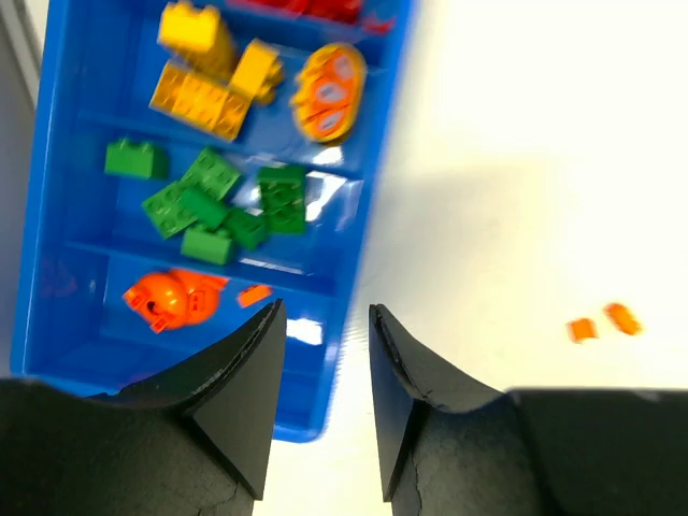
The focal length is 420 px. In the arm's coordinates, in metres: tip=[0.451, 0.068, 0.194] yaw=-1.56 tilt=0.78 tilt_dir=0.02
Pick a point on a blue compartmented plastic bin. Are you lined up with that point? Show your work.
Blue compartmented plastic bin: pixel (91, 242)
Spot straight below the gripper: (335, 272)
Error right in the image ≈ -0.168 m
Error up in the image ≈ 0.015 m
Image right, in the arm's axes = (cos(yaw), sin(yaw)) = (cos(-1.56), sin(-1.56)) = (0.011, -1.000)
Image up, in the arm's axes = (-sin(yaw), cos(yaw)) = (1.000, 0.011)
Move = error right × image right + error up × image up = -0.168 × (0.011, -1.000) + 0.015 × (1.000, 0.011) = (0.013, 0.168) m
Goal = tip + move = (0.451, 0.068) + (0.013, 0.168) = (0.464, 0.236) m
Length of the move = √(0.013² + 0.168²) = 0.169 m
Lined up (within 0.02 m)? 0.169 ≥ 0.02, so no
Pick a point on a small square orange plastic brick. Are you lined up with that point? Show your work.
Small square orange plastic brick: pixel (582, 328)
Spot straight below the gripper: (335, 272)
Error right in the image ≈ 0.197 m
Error up in the image ≈ -0.054 m
Image right, in the arm's axes = (cos(yaw), sin(yaw)) = (cos(-1.56), sin(-1.56)) = (0.011, -1.000)
Image up, in the arm's axes = (-sin(yaw), cos(yaw)) = (1.000, 0.011)
Move = error right × image right + error up × image up = 0.197 × (0.011, -1.000) + (-0.054) × (1.000, 0.011) = (-0.052, -0.198) m
Goal = tip + move = (0.451, 0.068) + (-0.052, -0.198) = (0.399, -0.130) m
Length of the move = √((-0.052)² + (-0.198)²) = 0.205 m
Lined up (within 0.02 m)? 0.205 ≥ 0.02, so no
